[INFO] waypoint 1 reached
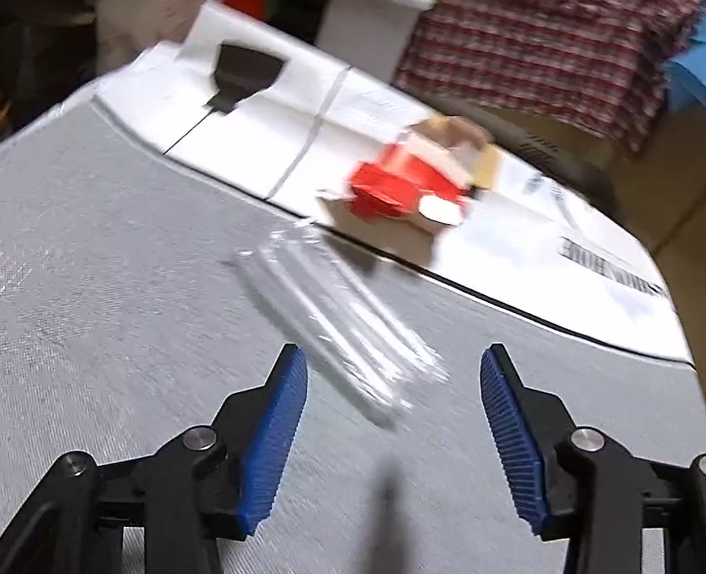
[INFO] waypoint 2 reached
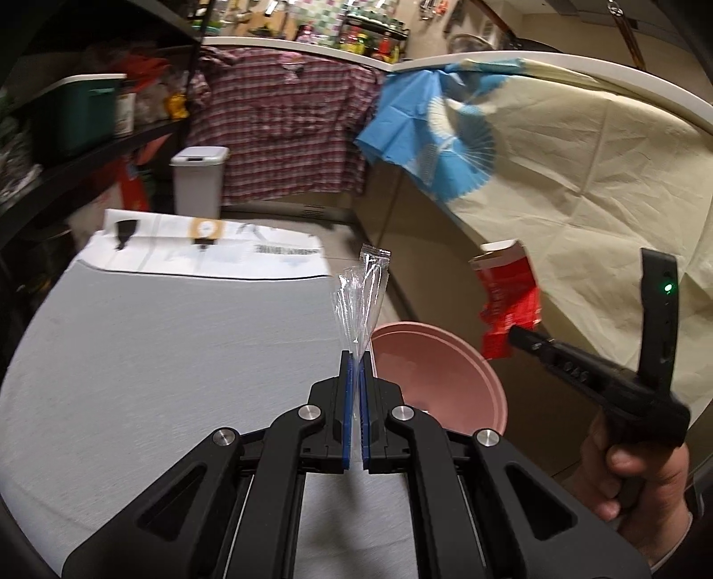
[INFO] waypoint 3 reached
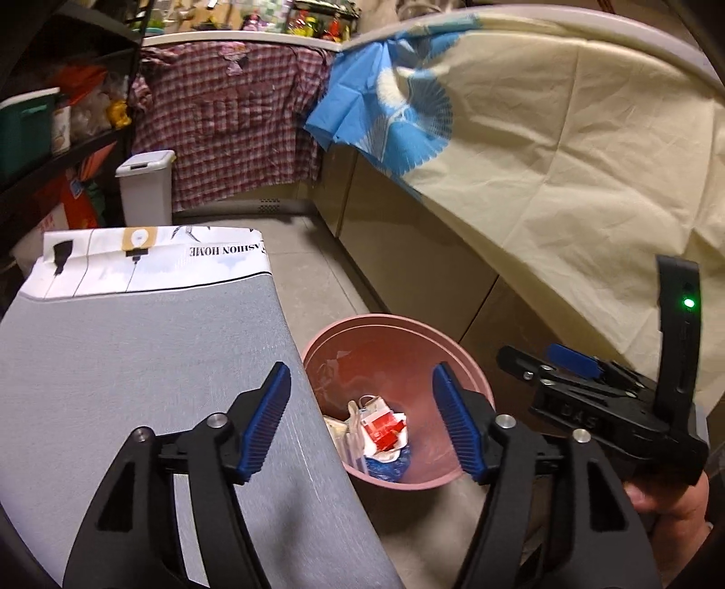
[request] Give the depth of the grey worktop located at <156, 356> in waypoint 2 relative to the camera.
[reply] The camera is 22.9 cm from the grey worktop located at <156, 356> in waypoint 2.
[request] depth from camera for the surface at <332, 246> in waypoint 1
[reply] Somewhere near 22.8 cm.
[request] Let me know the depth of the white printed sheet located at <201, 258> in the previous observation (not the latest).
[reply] Depth: 37.3 cm.
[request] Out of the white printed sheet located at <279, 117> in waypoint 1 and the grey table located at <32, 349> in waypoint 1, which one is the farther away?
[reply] It's the white printed sheet.
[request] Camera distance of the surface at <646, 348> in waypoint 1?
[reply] Roughly 24.5 cm.
